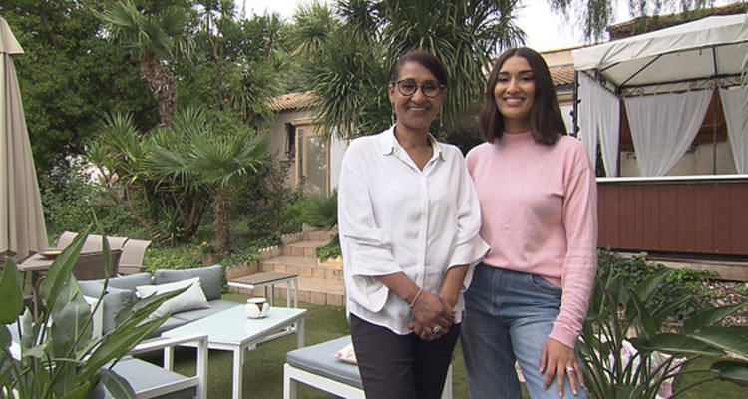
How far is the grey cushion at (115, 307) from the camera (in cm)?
374.4
